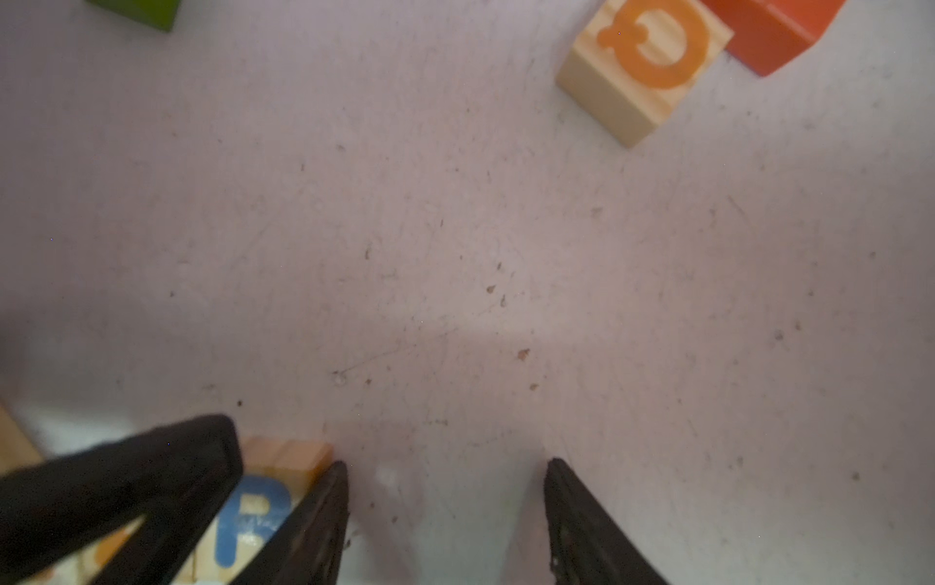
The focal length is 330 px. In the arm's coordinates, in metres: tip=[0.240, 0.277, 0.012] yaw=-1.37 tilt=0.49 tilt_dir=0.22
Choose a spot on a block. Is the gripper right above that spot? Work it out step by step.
Block: at (647, 45)
Going straight down, the gripper lands at: (454, 470)
Error right in the image: about 0.050 m
Error up in the image: about 0.110 m
Image right, in the arm's axes = (cos(yaw), sin(yaw)) = (cos(-1.37), sin(-1.37)) = (0.199, -0.980)
Image up, in the arm's axes = (-sin(yaw), cos(yaw)) = (0.980, 0.199)
Move = error right * image right + error up * image up = 0.050 * (0.199, -0.980) + 0.110 * (0.980, 0.199) = (0.118, -0.027) m
Target = tip + move = (0.240, 0.277) + (0.118, -0.027) = (0.358, 0.250) m
Distance to move = sqrt(0.118^2 + (-0.027)^2) = 0.121 m
Lined up (within 0.02 m)? 0.121 >= 0.02, so no
